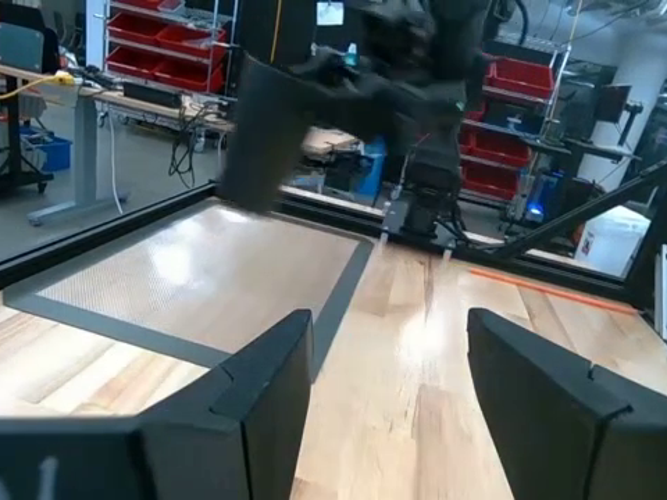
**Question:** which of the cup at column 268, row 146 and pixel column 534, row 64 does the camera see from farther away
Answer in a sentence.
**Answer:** Pixel column 534, row 64 lies farther out.

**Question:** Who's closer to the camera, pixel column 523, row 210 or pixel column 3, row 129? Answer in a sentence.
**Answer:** Pixel column 3, row 129 is nearer the lens.

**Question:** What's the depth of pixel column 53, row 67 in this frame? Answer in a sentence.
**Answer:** It's 2.37 meters away.

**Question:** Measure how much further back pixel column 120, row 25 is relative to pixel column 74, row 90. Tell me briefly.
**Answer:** Just about 2.06 meters.

